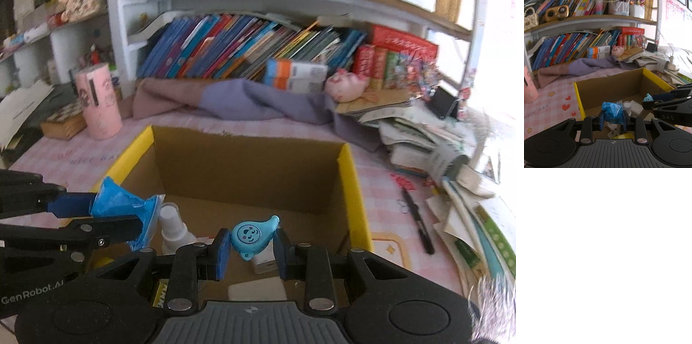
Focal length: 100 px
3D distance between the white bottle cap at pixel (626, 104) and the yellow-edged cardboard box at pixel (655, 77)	6.3 inches
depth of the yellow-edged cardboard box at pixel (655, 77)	10.9 inches
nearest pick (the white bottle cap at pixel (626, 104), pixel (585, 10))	the white bottle cap at pixel (626, 104)
